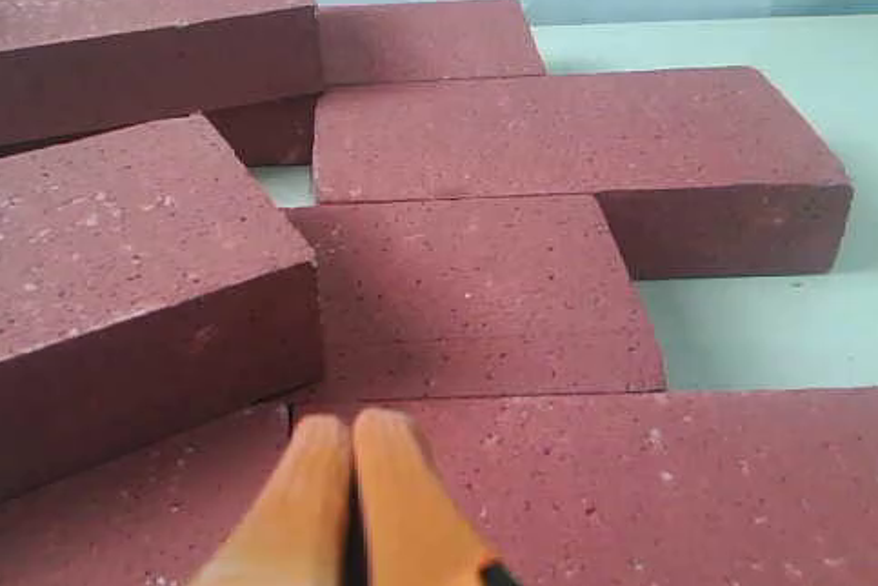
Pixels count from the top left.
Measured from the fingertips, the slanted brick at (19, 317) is 16.8 cm away.
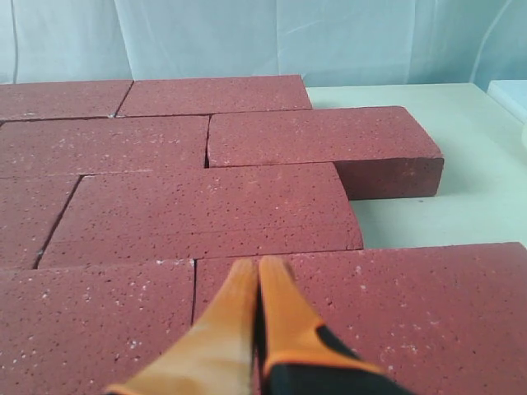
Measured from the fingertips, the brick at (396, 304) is 16.7 cm away.
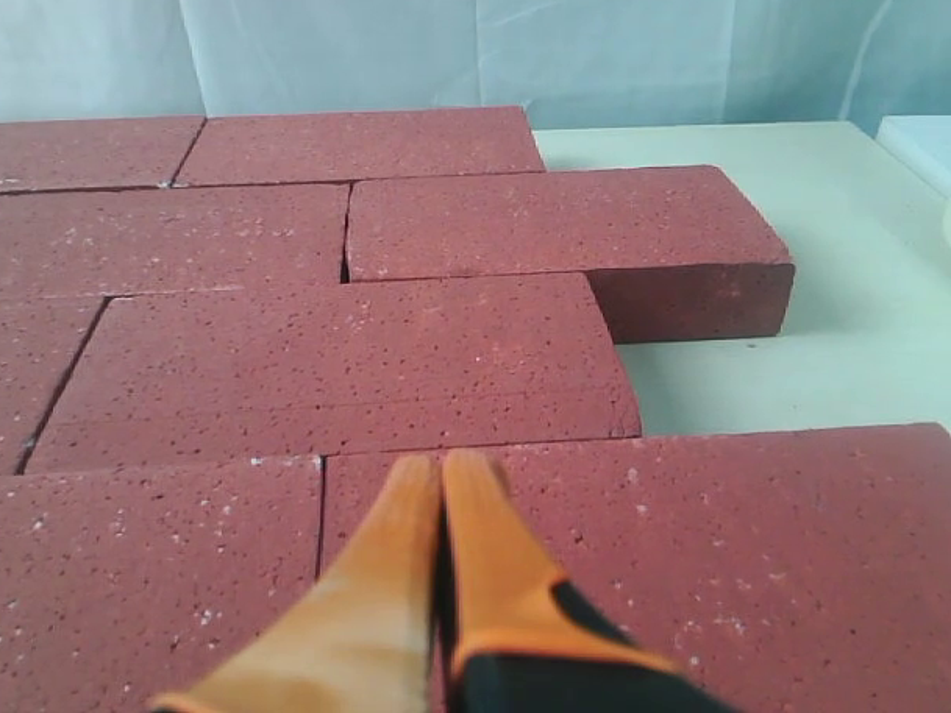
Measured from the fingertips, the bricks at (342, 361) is 22.1 cm away.
